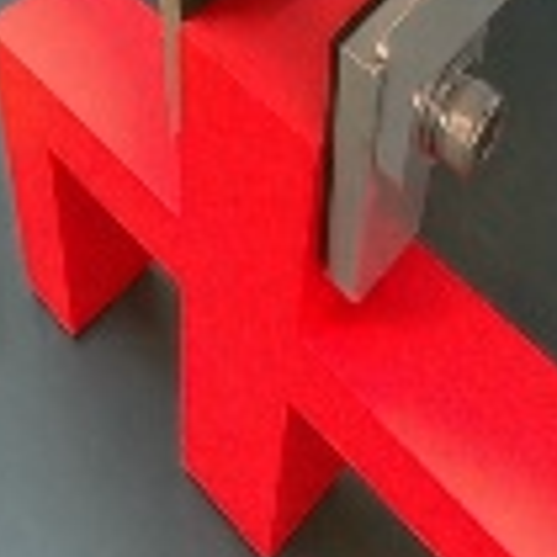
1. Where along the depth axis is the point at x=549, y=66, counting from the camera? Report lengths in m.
The point at x=549, y=66 sits about 0.221 m away.
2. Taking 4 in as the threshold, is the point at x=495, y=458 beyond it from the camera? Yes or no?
yes
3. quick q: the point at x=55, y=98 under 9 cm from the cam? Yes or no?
no
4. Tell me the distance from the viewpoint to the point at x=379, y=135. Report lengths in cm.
Maybe 12.1 cm.
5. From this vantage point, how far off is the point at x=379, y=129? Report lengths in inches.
Its depth is about 4.7 in.
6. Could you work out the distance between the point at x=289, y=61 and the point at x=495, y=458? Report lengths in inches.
About 2.4 in, straight-line.
